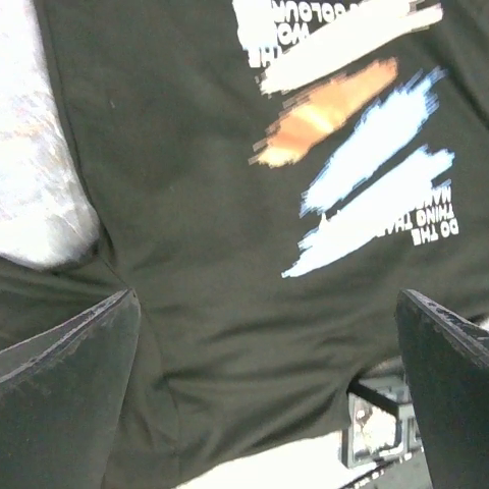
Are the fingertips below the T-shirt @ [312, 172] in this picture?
Yes.

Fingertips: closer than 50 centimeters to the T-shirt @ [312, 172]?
Yes.

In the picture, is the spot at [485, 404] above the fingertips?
No.

